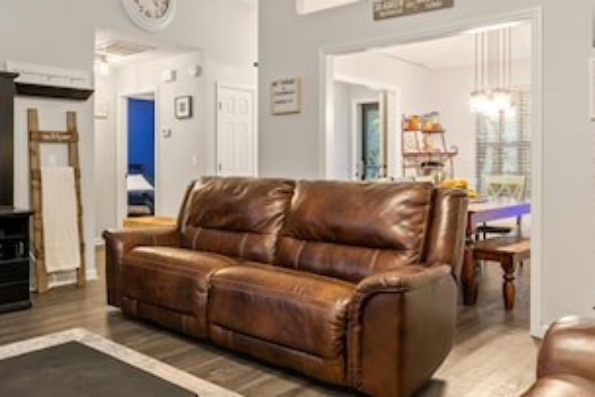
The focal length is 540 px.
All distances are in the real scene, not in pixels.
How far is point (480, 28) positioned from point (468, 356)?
7.46 feet

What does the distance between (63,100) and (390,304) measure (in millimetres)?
3640

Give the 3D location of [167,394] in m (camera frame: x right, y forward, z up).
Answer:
(-0.55, 2.21, -0.81)

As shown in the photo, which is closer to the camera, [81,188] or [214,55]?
[81,188]

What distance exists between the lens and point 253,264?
346cm

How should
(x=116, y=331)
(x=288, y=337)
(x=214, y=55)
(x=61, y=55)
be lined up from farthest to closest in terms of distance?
(x=214, y=55)
(x=61, y=55)
(x=116, y=331)
(x=288, y=337)

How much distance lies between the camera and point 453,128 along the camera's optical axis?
1006cm

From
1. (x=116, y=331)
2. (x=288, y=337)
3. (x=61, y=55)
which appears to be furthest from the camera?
(x=61, y=55)

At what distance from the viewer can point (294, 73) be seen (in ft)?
16.6

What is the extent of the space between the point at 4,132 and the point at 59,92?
74cm

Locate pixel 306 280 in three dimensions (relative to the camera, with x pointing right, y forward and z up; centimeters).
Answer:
(1, 300, -44)

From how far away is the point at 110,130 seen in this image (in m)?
7.28

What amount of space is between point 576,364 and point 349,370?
1100 mm

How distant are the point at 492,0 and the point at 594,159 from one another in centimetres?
125

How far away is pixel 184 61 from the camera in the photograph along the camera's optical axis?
6654 millimetres

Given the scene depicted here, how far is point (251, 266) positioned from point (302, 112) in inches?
84.4

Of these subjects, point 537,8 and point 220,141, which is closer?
point 537,8

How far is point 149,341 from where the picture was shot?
131 inches

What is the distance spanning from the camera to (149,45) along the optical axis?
5.66 metres

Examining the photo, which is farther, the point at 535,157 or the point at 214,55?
the point at 214,55

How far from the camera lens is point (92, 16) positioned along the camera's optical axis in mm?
4904

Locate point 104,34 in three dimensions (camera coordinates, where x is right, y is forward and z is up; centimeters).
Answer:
(-195, 511, 166)

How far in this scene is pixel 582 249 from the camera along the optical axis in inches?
153
